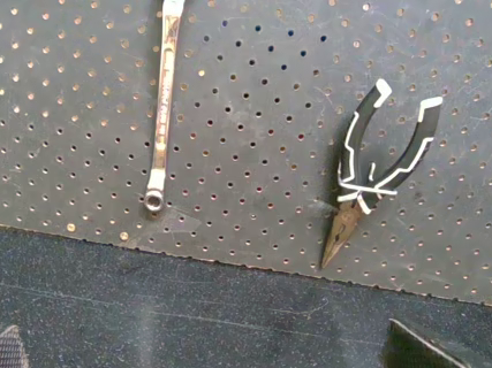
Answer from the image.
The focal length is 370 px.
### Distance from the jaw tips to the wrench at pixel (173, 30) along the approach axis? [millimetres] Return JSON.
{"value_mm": 246}

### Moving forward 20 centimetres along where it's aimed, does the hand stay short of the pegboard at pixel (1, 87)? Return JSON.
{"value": true}

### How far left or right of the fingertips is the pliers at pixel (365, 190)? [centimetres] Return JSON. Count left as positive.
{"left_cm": -12.1}

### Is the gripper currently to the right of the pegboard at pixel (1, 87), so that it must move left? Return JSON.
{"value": true}

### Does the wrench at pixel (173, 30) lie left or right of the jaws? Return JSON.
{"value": "left"}

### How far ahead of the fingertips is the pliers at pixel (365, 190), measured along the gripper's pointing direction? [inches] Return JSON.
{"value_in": 8.1}

